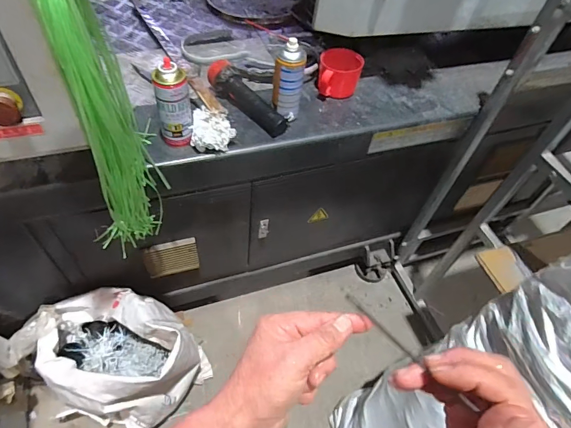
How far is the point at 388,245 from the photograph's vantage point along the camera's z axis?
1.500 m

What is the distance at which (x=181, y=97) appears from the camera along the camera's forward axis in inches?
27.46

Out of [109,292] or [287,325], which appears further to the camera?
[109,292]

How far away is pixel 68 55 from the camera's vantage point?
47.2cm

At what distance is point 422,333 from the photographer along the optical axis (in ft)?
4.674

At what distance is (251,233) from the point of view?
113.2 cm

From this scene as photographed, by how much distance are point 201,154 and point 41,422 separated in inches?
39.31

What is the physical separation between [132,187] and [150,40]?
59.7cm

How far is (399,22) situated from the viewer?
35.79 inches

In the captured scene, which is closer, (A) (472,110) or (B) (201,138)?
(B) (201,138)

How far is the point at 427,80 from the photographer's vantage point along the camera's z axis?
1.080 meters

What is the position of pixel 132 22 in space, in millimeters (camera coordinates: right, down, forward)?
(-458, -574, 1110)

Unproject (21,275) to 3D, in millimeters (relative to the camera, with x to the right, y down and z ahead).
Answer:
(-747, 174, 1036)

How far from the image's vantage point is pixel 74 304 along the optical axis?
3.394 ft

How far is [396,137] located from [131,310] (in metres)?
0.842

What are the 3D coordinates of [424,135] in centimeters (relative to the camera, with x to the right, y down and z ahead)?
(37.0, -20.9, 101.6)

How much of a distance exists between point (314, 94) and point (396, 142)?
0.245 metres

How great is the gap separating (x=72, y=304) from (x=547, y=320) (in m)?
1.117

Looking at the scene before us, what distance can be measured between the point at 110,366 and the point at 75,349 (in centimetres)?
11.2

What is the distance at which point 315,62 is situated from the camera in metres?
1.000

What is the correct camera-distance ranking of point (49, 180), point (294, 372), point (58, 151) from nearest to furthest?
1. point (294, 372)
2. point (58, 151)
3. point (49, 180)

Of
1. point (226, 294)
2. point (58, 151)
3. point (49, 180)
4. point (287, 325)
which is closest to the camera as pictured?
point (287, 325)

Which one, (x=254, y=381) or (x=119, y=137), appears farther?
(x=119, y=137)
